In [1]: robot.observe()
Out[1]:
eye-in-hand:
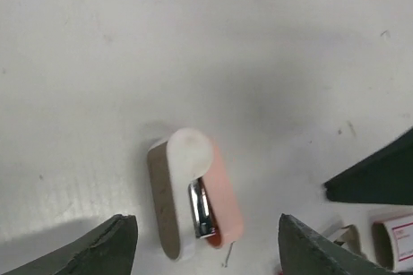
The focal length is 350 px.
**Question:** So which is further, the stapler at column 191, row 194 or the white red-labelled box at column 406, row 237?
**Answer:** the white red-labelled box

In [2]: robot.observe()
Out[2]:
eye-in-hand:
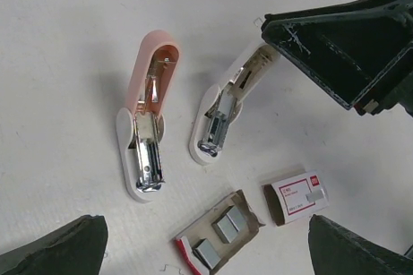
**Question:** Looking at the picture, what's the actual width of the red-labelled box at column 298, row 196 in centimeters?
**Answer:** roughly 4cm

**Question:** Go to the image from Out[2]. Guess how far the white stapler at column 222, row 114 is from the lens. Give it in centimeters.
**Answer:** roughly 29cm

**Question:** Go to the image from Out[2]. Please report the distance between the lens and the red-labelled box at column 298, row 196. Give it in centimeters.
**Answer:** roughly 32cm

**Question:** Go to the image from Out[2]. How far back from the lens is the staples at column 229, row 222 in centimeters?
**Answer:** roughly 28cm

